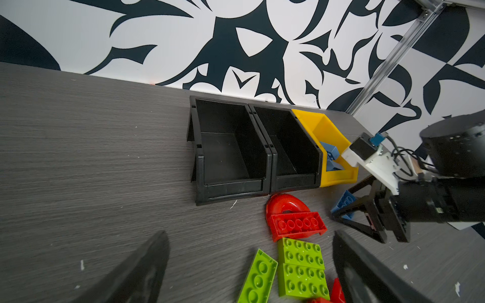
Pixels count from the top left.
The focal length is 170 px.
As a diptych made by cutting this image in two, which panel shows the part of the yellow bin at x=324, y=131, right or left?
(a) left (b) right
(b) right
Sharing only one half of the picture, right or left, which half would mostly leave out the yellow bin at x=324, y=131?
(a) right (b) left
(b) left
